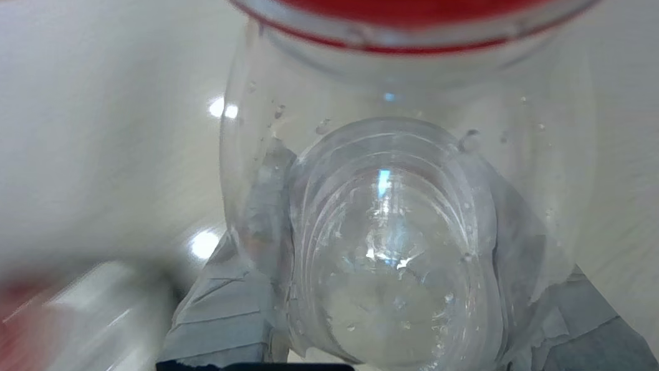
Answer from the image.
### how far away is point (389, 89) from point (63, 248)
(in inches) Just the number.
10.0

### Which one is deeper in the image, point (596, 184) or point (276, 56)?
point (276, 56)

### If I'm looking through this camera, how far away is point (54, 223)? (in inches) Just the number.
11.7

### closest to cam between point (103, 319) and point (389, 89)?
point (103, 319)

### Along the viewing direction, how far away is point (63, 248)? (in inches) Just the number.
11.3

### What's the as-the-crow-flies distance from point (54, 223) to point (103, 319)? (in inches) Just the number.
4.2

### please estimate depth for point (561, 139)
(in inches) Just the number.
9.2

